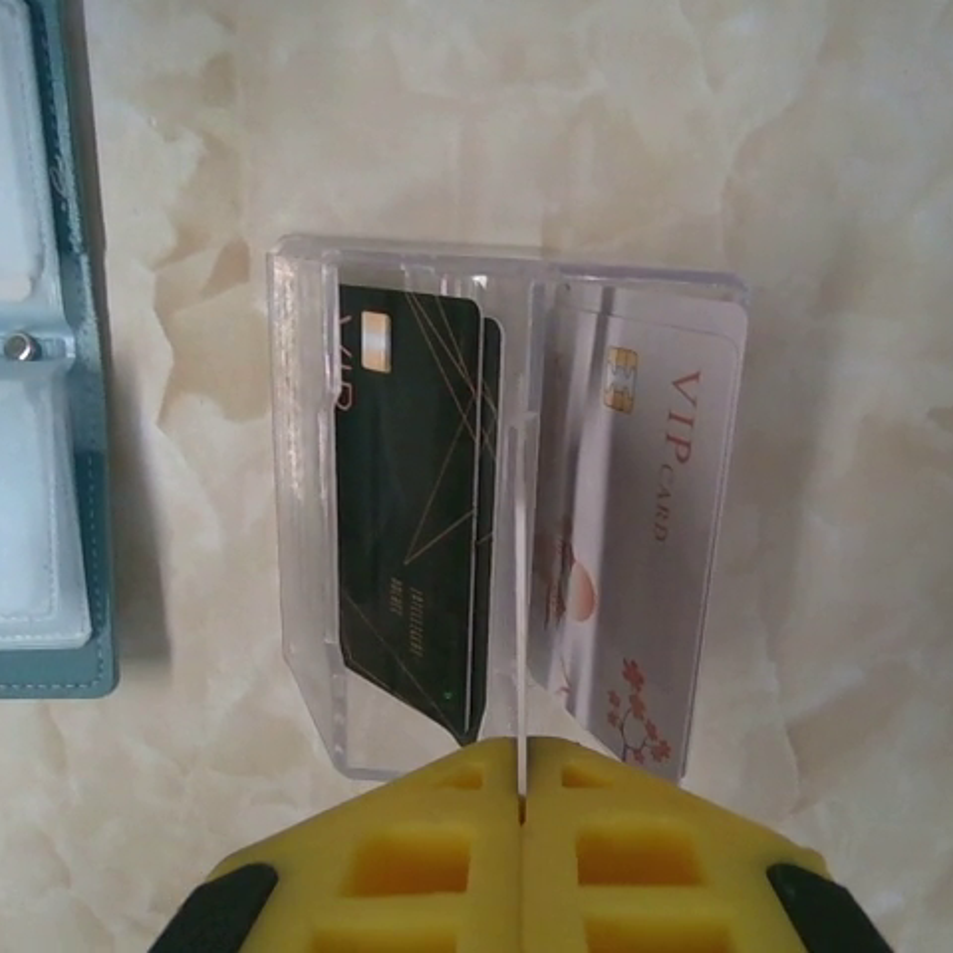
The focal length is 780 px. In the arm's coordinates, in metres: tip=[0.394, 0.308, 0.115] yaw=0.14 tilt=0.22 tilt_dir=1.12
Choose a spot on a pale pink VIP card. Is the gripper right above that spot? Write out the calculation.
Pale pink VIP card: at (642, 362)
Going straight down, the gripper lands at: (486, 603)
Offset right in the picture ≈ 0.027 m
Offset up in the picture ≈ 0.044 m
Picture right, in the arm's axes = (cos(yaw), sin(yaw)) = (cos(0.14), sin(0.14)) = (0.990, 0.140)
Picture up, in the arm's axes = (-sin(yaw), cos(yaw)) = (-0.140, 0.990)
Move = offset right * picture right + offset up * picture up = 0.027 * (0.990, 0.140) + 0.044 * (-0.140, 0.990) = (0.021, 0.047) m
Target = tip + move = (0.394, 0.308) + (0.021, 0.047) = (0.415, 0.355) m
Distance to move = sqrt(0.021^2 + 0.047^2) = 0.051 m
Lined up (within 0.02 m)? 0.051 >= 0.02, so no
